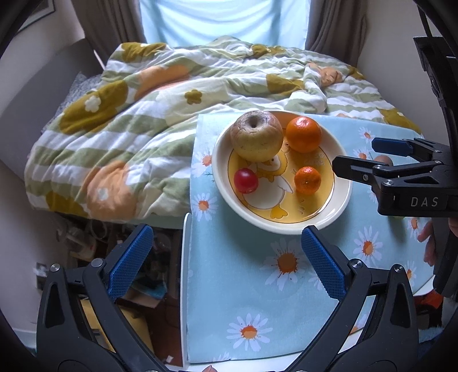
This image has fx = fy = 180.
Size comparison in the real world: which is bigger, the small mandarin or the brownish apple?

the brownish apple

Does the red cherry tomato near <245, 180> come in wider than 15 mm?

yes

